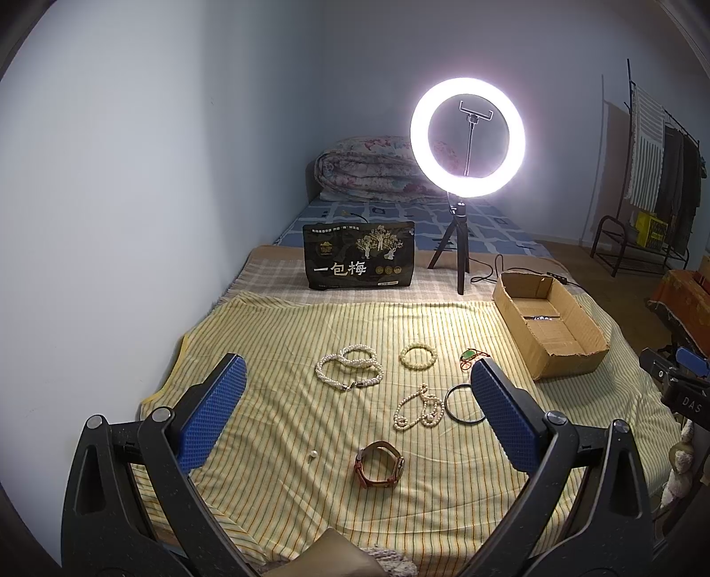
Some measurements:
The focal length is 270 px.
Question: Please report the distance between the lens and the surface at (236,92). Reply in plain English.
Answer: Maybe 52.3 centimetres.

Question: depth of the surface at (176,181)
Reply in plain English.
Answer: Its depth is about 39.3 centimetres.

Question: Could you estimate how far the surface at (329,176) is from the camera? Reply in plain English.
Answer: The camera is 125.8 centimetres from the surface at (329,176).

Question: Is the surface at (375,270) or is the surface at (289,213) the farther one from the camera? Reply in plain English.
Answer: I'd go with the surface at (289,213).

Question: What distance is the surface at (270,492) from the camera at? Reply in plain English.
Answer: 23.7 centimetres from the camera.

Question: Give me the depth of the surface at (198,327). Reply in plain English.
Answer: Around 46.0 centimetres.

Question: Roughly how far is the surface at (270,492) from the surface at (289,213) in the actual scene? Reply in plain English.
Answer: Approximately 98.3 centimetres.

